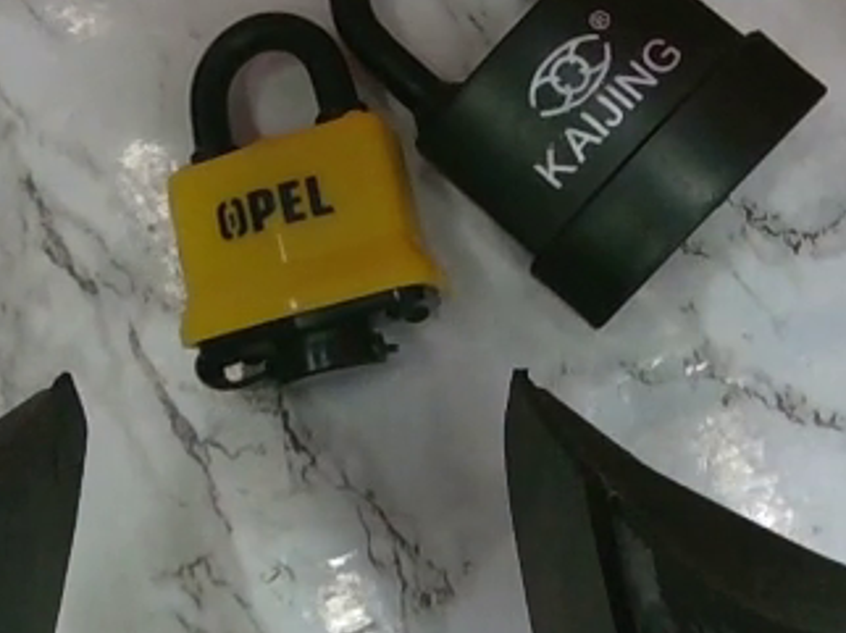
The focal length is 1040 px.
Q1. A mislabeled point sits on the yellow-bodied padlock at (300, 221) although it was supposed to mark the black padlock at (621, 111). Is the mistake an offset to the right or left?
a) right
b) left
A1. b

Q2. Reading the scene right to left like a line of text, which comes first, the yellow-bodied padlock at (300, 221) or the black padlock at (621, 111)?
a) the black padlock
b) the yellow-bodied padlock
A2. a

